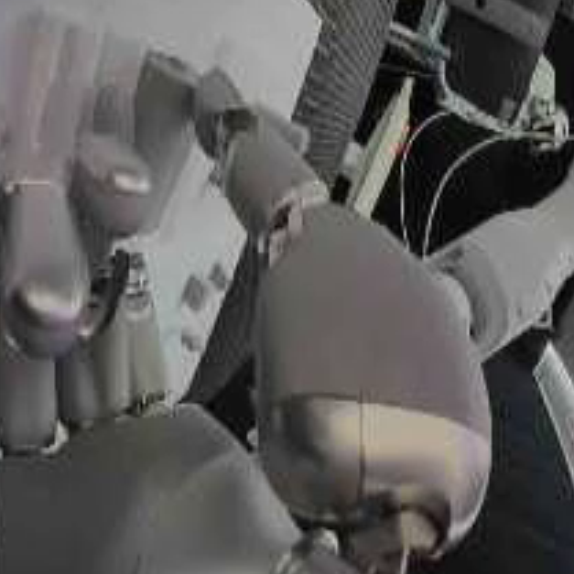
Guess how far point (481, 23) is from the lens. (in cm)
Point (481, 23) sits about 99.4cm away.
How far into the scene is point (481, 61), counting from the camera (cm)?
It's about 105.1cm away.
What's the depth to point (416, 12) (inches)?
Around 65.0in.
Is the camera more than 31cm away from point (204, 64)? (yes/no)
no
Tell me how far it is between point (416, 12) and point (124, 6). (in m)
Approximately 1.977m.
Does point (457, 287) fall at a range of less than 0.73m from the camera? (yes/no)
yes
